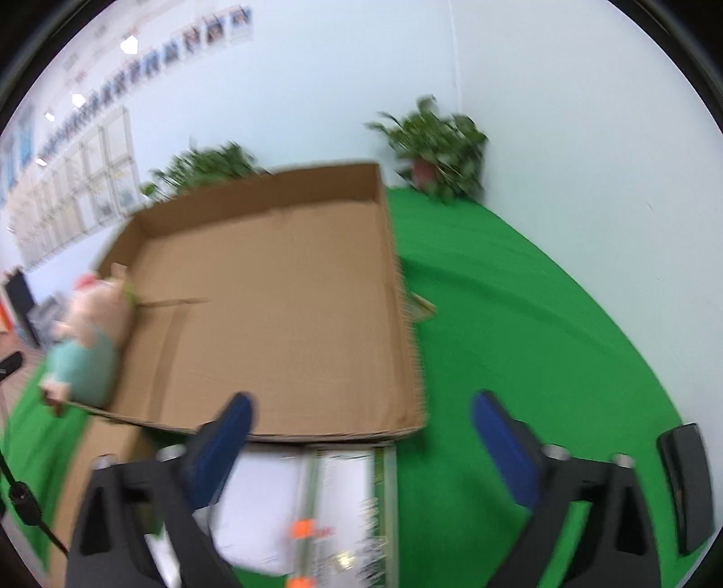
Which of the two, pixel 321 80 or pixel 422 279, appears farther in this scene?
pixel 321 80

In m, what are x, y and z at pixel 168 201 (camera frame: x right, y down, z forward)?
(-0.352, -0.207, 0.389)

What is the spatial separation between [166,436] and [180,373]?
0.225 ft

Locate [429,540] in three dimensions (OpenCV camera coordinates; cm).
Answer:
(5.1, 16.7, 15.1)

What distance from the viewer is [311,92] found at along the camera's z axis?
2.914 ft

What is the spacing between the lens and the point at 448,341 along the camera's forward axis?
32.1 centimetres

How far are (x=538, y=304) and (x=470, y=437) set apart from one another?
263 millimetres

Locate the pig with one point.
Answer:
(88, 335)

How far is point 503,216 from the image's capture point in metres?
0.721

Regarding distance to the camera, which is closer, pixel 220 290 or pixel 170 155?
pixel 220 290

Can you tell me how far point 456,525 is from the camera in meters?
0.158

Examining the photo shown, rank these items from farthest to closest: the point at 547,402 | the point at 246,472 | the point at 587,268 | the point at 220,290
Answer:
1. the point at 587,268
2. the point at 220,290
3. the point at 547,402
4. the point at 246,472

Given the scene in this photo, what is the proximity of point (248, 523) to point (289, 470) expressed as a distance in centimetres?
5.6

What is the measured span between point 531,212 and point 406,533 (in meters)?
0.702

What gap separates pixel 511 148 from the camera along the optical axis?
22.61 inches

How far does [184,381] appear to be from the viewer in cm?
23.4

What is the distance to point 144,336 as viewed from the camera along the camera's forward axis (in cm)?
27.0

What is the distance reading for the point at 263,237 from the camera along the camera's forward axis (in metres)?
0.390
